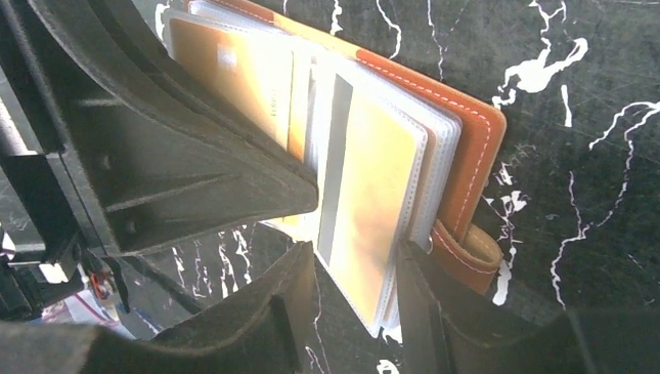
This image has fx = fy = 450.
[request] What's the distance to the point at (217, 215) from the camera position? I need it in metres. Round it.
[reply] about 0.19 metres
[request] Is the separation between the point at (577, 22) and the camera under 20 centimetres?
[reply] yes
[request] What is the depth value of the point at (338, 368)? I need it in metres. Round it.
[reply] about 0.25 metres
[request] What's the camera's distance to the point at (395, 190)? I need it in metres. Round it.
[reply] about 0.14 metres
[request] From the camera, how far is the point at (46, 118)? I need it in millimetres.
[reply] about 137 millimetres
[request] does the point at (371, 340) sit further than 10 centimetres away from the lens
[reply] yes
